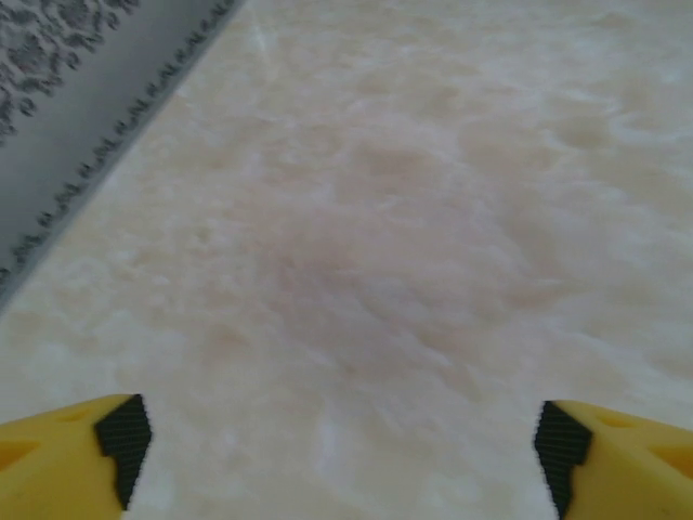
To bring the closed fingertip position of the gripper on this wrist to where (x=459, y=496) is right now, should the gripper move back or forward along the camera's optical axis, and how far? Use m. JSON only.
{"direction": "forward", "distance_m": 0.121}

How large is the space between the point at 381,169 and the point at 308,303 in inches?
4.77

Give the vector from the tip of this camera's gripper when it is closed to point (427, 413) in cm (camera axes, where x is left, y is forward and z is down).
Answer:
(-4.8, 14.2, 4.9)

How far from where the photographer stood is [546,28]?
1.270 feet

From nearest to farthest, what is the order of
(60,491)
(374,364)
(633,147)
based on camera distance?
(60,491) → (374,364) → (633,147)

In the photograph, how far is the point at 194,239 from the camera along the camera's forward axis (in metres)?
0.311

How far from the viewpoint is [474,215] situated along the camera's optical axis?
0.974 ft

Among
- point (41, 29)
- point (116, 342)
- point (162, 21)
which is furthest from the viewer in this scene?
point (162, 21)

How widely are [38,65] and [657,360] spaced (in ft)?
1.578

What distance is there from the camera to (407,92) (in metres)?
0.364

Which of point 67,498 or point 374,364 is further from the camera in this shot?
point 374,364

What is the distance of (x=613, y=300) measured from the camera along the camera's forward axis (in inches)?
10.09

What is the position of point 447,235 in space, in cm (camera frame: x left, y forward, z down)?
(-7.4, 29.1, -1.9)

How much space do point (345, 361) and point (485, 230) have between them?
13.0 centimetres

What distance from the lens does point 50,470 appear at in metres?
0.065

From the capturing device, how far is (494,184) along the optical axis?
30.8 centimetres

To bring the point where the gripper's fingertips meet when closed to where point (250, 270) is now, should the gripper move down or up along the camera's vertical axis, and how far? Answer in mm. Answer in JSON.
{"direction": "up", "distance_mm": 30}

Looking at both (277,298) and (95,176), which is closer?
(277,298)

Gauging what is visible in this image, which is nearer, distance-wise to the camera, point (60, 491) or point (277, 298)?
point (60, 491)

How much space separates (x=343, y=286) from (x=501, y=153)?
0.160m

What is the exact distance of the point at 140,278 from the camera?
30.0 centimetres

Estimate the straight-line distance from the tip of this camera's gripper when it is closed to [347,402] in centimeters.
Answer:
15.7

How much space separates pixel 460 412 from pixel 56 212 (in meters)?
0.371

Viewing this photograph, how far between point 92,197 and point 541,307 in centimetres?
34.5

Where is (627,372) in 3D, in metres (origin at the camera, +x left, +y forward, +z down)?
(-0.161, 0.236, 0.061)

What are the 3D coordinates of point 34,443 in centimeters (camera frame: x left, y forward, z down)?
(5.1, 7.0, 3.0)

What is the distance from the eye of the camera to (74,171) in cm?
38.5
